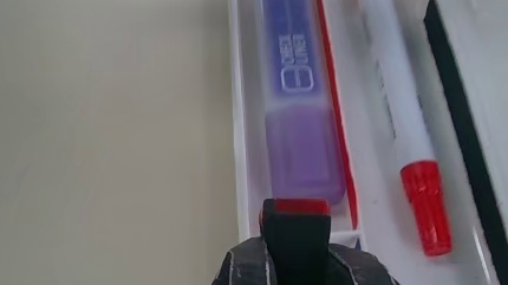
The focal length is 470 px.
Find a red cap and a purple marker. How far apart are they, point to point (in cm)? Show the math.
Red cap: pixel (421, 175), depth ≈ 16.3 cm
Purple marker: pixel (300, 127), depth ≈ 17.4 cm
Offset in the image plane ≈ 4.5 cm
Depth offset = 17.4 − 16.3 = 1.1 cm
Total distance = √(offset in the image plane² + depth offset²) = √(4.5² + 1.1²) = 4.6 cm
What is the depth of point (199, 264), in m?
0.159
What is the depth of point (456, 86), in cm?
18.4
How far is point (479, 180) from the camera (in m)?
0.170
